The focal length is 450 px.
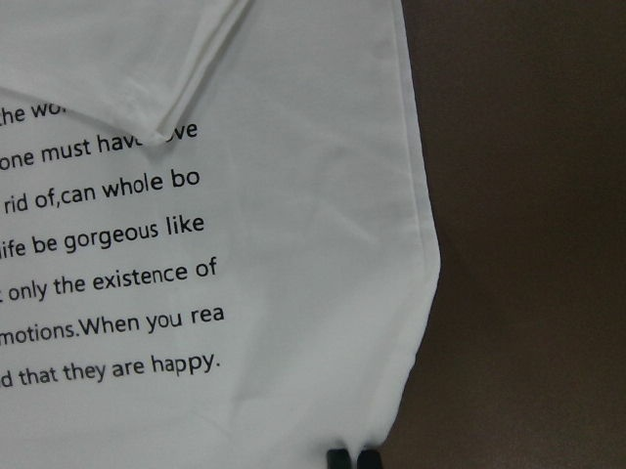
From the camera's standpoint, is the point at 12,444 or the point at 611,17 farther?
the point at 12,444

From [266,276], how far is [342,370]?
0.058m

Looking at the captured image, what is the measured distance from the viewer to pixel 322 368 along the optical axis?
219 millimetres

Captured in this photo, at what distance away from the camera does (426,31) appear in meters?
0.205

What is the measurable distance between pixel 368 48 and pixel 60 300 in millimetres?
199

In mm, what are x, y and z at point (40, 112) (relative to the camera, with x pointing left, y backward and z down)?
(140, -230, -62)

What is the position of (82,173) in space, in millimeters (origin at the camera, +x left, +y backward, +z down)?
(117, -229, -30)

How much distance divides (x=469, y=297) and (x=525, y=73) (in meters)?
0.104

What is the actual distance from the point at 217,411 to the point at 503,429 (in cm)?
13.8

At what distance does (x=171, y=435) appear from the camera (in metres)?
0.231

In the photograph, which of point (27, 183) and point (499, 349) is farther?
point (27, 183)

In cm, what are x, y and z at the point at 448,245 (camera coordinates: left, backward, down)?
(-6.2, -20.9, 0.6)

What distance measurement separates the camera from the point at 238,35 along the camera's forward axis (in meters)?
0.215

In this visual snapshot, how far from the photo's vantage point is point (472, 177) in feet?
0.677

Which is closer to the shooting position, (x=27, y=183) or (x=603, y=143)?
(x=603, y=143)

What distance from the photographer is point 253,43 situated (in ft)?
0.702

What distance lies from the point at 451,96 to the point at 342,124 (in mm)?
51

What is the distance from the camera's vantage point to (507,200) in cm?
20.5

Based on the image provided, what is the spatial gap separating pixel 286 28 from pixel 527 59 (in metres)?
0.110

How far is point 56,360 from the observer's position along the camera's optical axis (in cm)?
23.7

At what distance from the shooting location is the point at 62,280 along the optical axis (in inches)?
9.20
